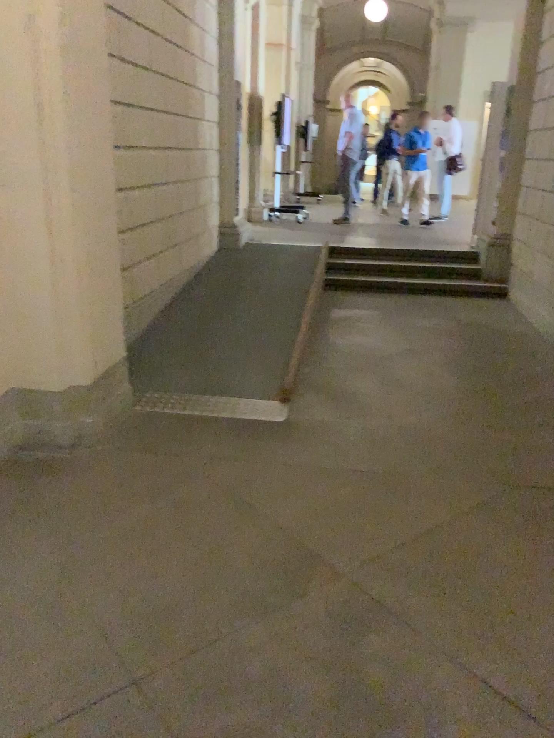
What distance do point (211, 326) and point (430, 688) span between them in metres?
3.49

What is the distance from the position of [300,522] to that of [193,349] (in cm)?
217

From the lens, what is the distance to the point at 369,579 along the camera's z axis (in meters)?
2.27

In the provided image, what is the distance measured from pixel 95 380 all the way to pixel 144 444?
0.44m

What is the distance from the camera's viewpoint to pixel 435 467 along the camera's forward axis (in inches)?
122

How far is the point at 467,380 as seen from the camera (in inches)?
168

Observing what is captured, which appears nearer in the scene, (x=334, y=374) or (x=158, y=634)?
(x=158, y=634)

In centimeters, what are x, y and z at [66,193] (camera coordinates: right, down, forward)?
(-97, -78, 285)

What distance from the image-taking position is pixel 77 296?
308cm

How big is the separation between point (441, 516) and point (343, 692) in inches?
42.2

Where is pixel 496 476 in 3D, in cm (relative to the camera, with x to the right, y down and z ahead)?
(109, 57, 303)

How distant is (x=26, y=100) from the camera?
2.66m

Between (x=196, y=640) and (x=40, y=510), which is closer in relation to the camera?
(x=196, y=640)

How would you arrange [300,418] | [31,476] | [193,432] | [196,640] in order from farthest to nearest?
[300,418], [193,432], [31,476], [196,640]

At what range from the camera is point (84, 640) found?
1952 millimetres

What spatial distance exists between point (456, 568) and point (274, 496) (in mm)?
851

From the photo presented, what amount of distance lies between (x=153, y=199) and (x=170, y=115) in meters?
0.83

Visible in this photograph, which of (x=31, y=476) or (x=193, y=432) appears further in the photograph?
(x=193, y=432)

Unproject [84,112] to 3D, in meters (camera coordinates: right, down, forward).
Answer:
(-0.90, -1.17, 2.89)

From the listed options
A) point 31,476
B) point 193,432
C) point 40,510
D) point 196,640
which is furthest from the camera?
point 193,432

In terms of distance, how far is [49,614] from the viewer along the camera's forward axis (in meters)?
2.06

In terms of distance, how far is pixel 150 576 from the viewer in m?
2.25

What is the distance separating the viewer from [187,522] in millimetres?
2586
